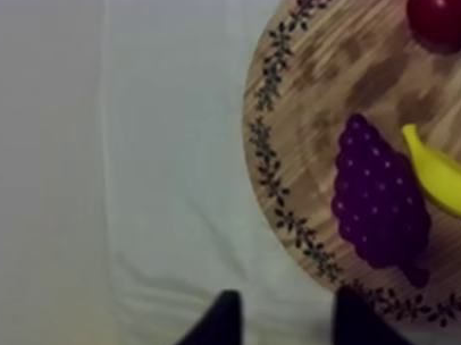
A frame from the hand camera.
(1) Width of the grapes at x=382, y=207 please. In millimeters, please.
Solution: Looks like 66 mm.
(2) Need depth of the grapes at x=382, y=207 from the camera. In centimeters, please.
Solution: Looks like 30.5 cm.
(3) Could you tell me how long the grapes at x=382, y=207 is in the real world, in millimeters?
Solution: It's 121 mm long.
